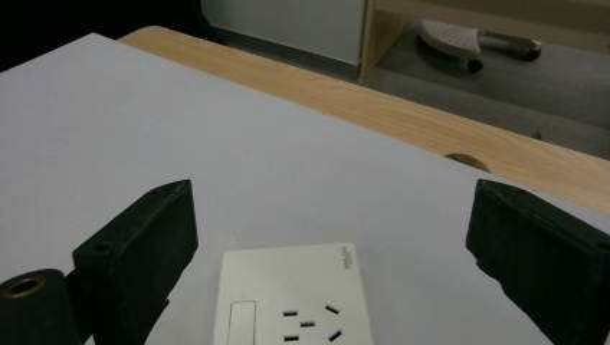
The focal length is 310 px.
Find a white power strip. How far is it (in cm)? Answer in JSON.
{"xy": [292, 304], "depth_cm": 17.5}
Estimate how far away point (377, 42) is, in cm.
147.5
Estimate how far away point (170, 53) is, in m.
0.469
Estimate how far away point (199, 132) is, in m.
0.314
